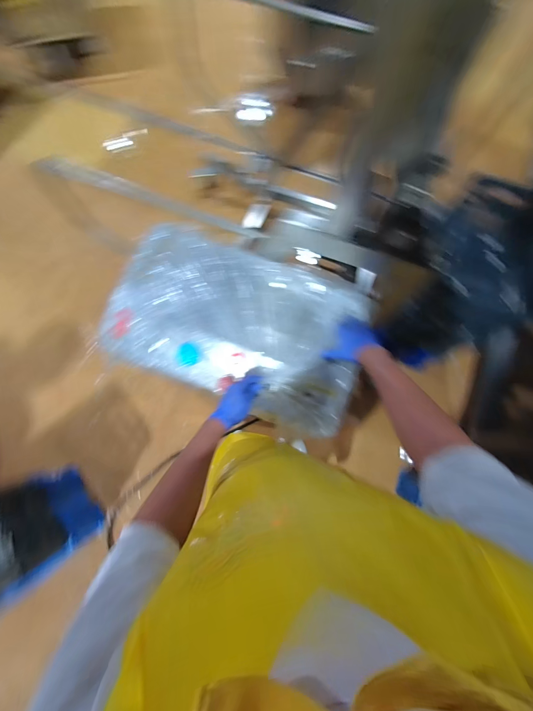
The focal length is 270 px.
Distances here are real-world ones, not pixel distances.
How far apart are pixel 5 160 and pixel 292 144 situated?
5.587 feet

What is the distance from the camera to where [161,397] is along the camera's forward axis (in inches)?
58.76

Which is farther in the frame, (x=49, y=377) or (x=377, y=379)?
(x=49, y=377)

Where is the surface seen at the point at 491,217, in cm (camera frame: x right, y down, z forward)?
(90.2, -55.3, 110.1)

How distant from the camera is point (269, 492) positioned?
1.274 ft

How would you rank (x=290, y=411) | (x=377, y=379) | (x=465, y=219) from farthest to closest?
(x=465, y=219), (x=290, y=411), (x=377, y=379)

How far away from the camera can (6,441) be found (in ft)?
4.606

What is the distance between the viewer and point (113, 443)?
1.432 metres

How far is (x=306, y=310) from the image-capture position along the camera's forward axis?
29.84 inches

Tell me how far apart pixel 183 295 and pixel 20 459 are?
132.4cm

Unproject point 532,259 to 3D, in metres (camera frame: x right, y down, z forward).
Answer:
(0.992, -0.360, 1.024)

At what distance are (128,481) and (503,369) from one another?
78.47 inches

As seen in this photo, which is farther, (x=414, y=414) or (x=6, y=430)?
(x=6, y=430)

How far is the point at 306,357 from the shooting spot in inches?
28.50

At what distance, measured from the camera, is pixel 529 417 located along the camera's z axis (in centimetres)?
138.1

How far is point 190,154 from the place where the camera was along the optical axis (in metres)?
2.033

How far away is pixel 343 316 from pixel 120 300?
23.85 inches

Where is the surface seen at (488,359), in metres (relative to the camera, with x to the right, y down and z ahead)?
(1.144, 0.021, 1.413)

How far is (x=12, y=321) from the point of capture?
1.558 metres

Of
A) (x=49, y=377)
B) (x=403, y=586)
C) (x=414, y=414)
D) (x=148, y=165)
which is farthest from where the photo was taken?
(x=148, y=165)

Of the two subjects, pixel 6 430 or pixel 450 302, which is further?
pixel 6 430

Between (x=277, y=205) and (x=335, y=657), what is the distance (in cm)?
186.0

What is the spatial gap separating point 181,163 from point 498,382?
2.526 meters
